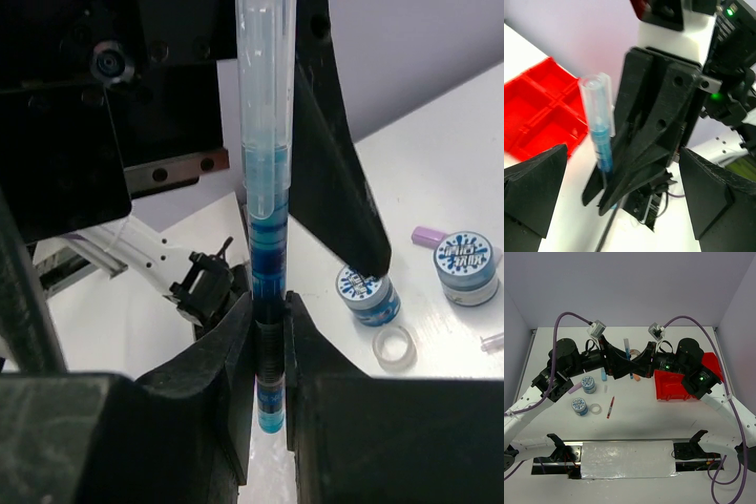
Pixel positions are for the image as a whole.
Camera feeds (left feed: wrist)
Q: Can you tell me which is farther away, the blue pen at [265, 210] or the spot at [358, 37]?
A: The spot at [358, 37].
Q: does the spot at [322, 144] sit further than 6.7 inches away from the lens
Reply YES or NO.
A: NO.
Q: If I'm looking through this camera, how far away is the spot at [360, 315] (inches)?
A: 20.1 inches.
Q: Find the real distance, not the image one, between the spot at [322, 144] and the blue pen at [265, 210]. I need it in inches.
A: 1.6 inches.
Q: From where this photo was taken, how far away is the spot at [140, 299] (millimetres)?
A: 812 millimetres.
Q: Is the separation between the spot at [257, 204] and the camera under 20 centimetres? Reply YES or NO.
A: YES.
